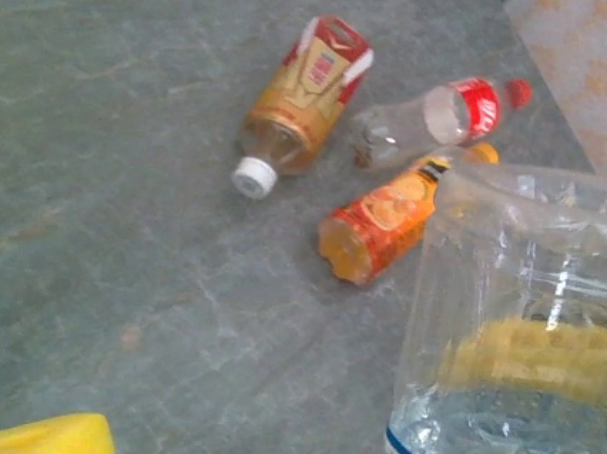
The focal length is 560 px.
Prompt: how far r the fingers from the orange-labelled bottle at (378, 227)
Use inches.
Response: Measured from the fingertips, the orange-labelled bottle at (378, 227) is 13.5 inches away.

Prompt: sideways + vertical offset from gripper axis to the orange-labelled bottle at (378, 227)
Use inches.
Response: The in-plane displacement from the gripper axis to the orange-labelled bottle at (378, 227) amounts to 0.2 inches to the left and 4.8 inches down.

